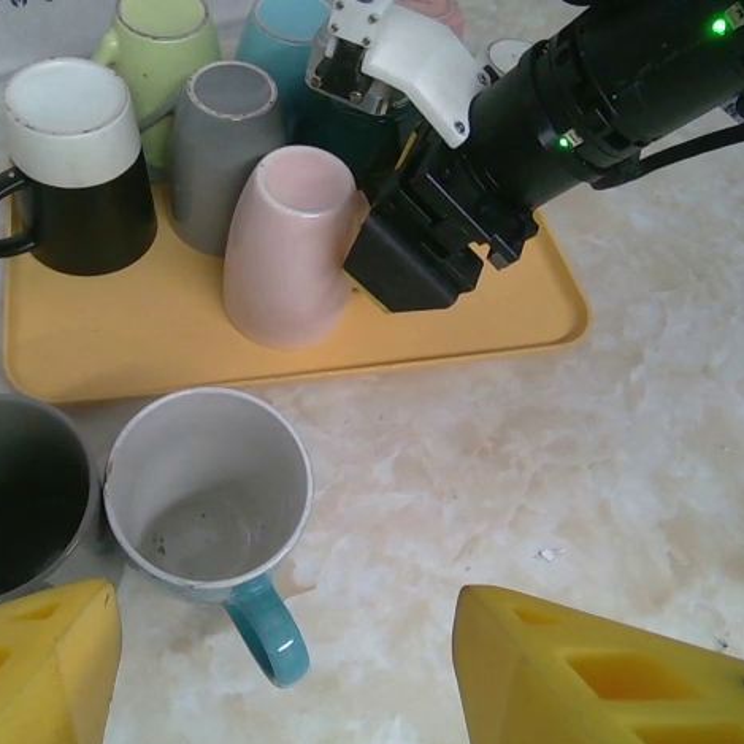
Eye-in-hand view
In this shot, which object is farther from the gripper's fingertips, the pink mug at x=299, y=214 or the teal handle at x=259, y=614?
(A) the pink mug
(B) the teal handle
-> (A)
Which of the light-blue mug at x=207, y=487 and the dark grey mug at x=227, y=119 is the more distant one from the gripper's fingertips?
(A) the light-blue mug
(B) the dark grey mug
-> (B)
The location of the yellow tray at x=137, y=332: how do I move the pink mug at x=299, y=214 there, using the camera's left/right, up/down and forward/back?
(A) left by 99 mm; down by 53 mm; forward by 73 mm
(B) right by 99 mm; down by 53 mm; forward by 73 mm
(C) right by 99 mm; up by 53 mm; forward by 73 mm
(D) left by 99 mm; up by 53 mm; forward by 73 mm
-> (A)
